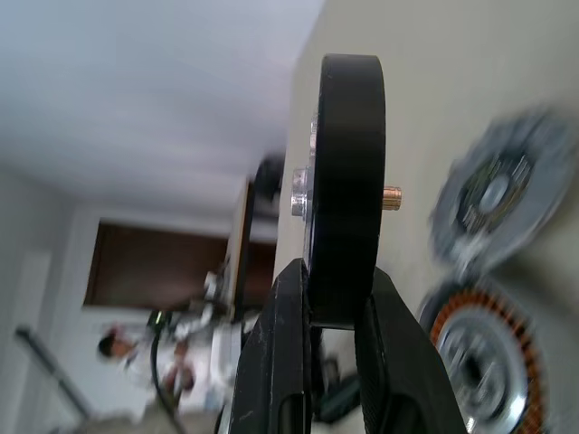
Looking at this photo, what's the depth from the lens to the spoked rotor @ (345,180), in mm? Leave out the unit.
71
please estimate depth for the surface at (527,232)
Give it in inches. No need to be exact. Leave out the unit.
6
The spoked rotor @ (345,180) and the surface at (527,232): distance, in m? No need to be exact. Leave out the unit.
0.12
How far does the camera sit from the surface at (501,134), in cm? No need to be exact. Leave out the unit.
18
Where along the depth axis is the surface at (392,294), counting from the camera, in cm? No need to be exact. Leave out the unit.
8
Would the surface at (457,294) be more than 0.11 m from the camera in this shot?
Yep
